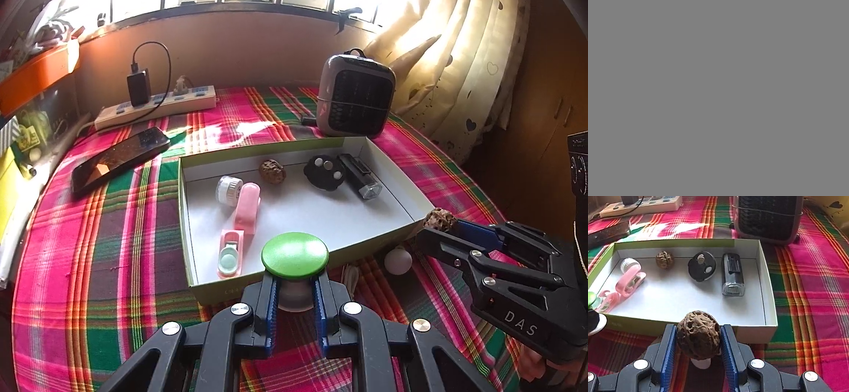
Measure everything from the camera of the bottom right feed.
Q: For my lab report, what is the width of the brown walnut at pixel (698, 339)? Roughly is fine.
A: 1 inch.
